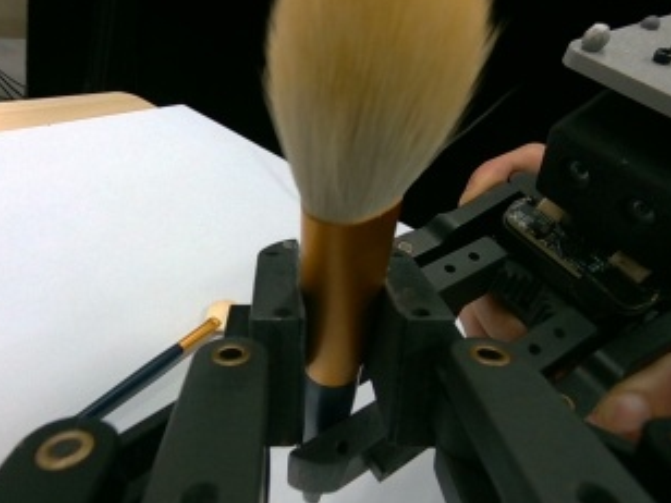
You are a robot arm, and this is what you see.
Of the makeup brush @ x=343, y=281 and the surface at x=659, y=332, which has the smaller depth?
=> the makeup brush @ x=343, y=281
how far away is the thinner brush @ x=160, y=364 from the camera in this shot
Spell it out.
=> twenty-five centimetres
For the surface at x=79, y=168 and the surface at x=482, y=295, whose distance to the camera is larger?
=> the surface at x=79, y=168
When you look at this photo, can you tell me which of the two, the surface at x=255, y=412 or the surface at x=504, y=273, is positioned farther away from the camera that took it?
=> the surface at x=504, y=273
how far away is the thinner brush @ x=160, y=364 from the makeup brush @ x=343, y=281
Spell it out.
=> twenty centimetres
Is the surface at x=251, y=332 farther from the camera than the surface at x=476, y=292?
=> no
